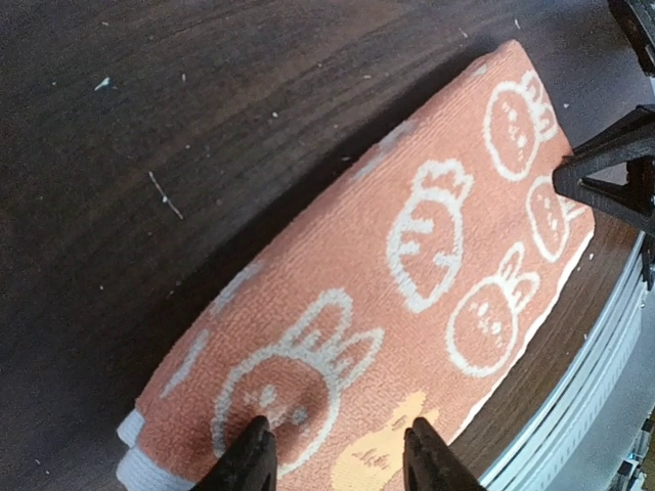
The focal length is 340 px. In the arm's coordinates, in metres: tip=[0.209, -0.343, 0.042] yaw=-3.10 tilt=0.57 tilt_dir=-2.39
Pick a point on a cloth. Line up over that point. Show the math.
Cloth: pixel (390, 309)
Where the gripper would land: (317, 409)
Offset right in the picture ≈ 0.028 m
Offset up in the picture ≈ 0.033 m
Picture right, in the arm's axes = (cos(yaw), sin(yaw)) = (cos(-3.10), sin(-3.10)) = (-0.999, -0.042)
Picture up, in the arm's axes = (-sin(yaw), cos(yaw)) = (0.042, -0.999)
Move = offset right · picture right + offset up · picture up = 0.028 · (-0.999, -0.042) + 0.033 · (0.042, -0.999) = (-0.027, -0.034) m
New position = tip + move = (0.209, -0.343) + (-0.027, -0.034) = (0.182, -0.377) m
Length of the move = √((-0.027)² + (-0.034)²) = 0.043 m
Lined up to begin with (within 0.02 m)? 0.043 ≥ 0.02, so no
